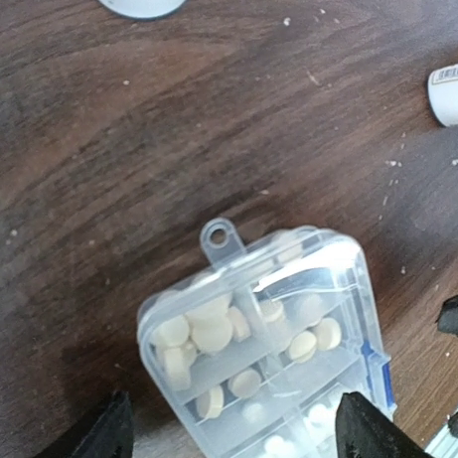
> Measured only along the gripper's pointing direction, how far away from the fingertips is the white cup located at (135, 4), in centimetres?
3.7 cm
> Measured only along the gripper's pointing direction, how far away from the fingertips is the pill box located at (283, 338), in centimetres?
1.2 cm
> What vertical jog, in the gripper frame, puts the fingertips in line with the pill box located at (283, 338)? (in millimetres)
20 mm up
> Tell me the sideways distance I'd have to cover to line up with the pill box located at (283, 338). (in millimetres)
14 mm right
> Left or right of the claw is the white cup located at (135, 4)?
left
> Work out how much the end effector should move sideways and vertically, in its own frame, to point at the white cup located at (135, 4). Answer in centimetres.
2.9 cm left, 11.6 cm up
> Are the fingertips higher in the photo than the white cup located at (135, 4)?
no
